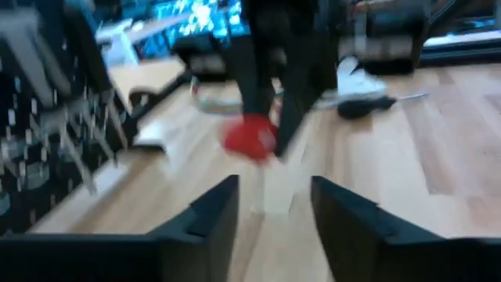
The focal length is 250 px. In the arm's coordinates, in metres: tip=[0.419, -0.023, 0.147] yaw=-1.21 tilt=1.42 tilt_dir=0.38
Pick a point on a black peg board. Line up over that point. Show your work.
Black peg board: at (41, 178)
Spot straight below the gripper: below the picture
Gap right in the picture ≈ -0.273 m
Gap up in the picture ≈ 0.150 m
Picture right, in the arm's axes = (cos(yaw), sin(yaw)) = (cos(-1.21), sin(-1.21)) = (0.353, -0.936)
Picture up, in the arm's axes = (-sin(yaw), cos(yaw)) = (0.936, 0.353)
Move = gap right × picture right + gap up × picture up = -0.273 × (0.353, -0.936) + 0.150 × (0.936, 0.353) = (0.044, 0.308) m
New position = tip + move = (0.419, -0.023) + (0.044, 0.308) = (0.463, 0.285) m
Distance to move = √(0.044² + 0.308²) = 0.311 m
Already lined up (within 0.02 m)? 0.311 ≥ 0.02, so no
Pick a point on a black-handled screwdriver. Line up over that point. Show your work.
Black-handled screwdriver: at (355, 109)
Spot straight below the gripper: below the picture
Gap right in the picture ≈ 0.130 m
Gap up in the picture ≈ 0.271 m
Picture right, in the arm's axes = (cos(yaw), sin(yaw)) = (cos(-1.21), sin(-1.21)) = (0.353, -0.936)
Picture up, in the arm's axes = (-sin(yaw), cos(yaw)) = (0.936, 0.353)
Move = gap right × picture right + gap up × picture up = 0.130 × (0.353, -0.936) + 0.271 × (0.936, 0.353) = (0.300, -0.026) m
New position = tip + move = (0.419, -0.023) + (0.300, -0.026) = (0.719, -0.049) m
Distance to move = √(0.300² + (-0.026)²) = 0.301 m
Already lined up (within 0.02 m)? 0.301 ≥ 0.02, so no
